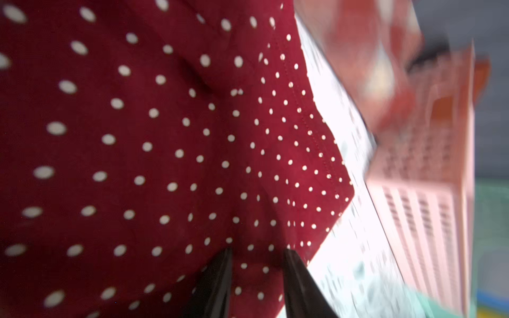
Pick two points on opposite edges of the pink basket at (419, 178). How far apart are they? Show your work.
Real size: about 36.9 cm
Edge pixels: (419, 291), (420, 67)
Size in pixels = sqrt((420 - 419)^2 + (291 - 67)^2) = 224 px
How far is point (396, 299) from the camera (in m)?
0.325
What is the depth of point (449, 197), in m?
0.165
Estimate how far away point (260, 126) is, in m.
0.107
